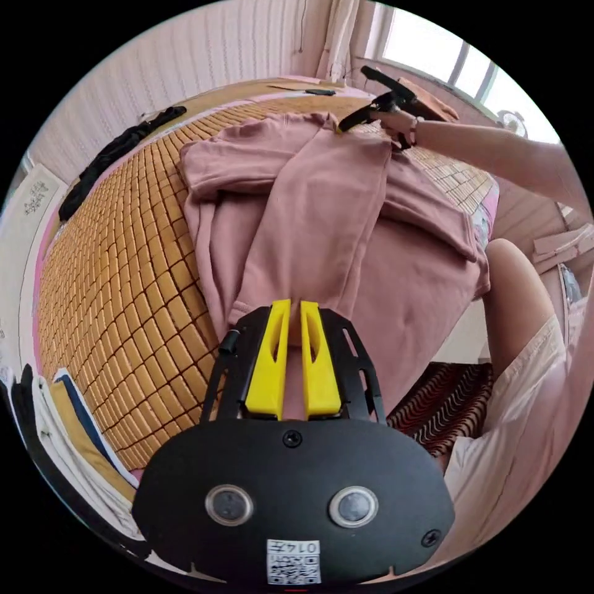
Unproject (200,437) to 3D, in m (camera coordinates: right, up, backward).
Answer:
(-0.033, -0.045, -0.043)

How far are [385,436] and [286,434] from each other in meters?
0.034

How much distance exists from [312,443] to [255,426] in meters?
0.019

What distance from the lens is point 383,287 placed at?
15.0 centimetres

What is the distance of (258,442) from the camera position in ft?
0.146

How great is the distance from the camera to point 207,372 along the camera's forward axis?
150 mm

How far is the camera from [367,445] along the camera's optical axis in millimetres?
43

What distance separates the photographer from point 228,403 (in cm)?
6.0

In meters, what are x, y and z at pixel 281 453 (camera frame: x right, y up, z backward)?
(-0.005, -0.046, -0.042)

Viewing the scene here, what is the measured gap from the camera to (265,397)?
0.064 metres

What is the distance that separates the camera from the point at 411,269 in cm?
15.1

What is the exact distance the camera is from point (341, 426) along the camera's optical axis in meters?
0.049

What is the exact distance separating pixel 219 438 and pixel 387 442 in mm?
56

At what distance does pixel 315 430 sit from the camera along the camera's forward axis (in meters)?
0.048

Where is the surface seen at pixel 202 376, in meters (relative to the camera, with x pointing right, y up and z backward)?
(-0.095, -0.072, -0.148)
